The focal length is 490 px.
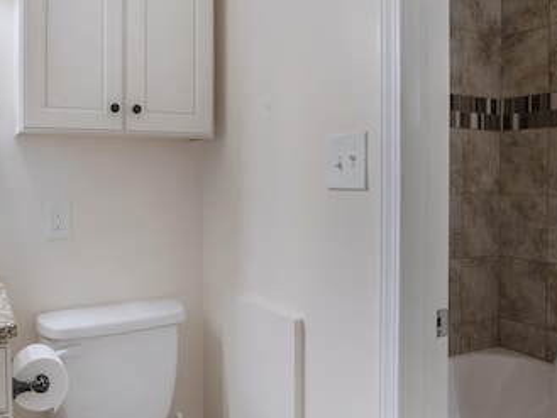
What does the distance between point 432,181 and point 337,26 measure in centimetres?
45

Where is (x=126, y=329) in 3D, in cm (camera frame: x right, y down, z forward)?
(-49, 39, 151)

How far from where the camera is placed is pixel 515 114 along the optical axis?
2.74 metres

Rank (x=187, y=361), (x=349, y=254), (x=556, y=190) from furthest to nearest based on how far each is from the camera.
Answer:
(x=556, y=190) → (x=187, y=361) → (x=349, y=254)

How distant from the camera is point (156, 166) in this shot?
1.82 metres

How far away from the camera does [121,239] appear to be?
175 centimetres

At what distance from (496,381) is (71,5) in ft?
8.24

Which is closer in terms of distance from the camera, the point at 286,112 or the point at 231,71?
the point at 286,112

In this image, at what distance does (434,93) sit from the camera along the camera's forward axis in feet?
3.82

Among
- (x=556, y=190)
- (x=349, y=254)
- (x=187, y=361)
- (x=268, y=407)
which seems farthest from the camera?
(x=556, y=190)

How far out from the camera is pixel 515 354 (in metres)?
2.67

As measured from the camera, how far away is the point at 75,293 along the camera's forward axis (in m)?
1.65

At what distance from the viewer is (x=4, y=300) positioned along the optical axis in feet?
4.02

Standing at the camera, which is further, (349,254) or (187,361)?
(187,361)

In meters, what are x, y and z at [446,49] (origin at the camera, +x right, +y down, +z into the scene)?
(0.35, -0.35, 1.17)

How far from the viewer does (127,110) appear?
1.54m

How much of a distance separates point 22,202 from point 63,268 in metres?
0.27

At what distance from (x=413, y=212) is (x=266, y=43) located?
29.1 inches

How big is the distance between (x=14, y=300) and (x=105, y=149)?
0.62 m

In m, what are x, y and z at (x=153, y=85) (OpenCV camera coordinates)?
(-0.42, -0.42, 1.59)

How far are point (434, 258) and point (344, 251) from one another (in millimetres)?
202

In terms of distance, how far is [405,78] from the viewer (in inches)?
43.9

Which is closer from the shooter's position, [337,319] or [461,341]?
[337,319]
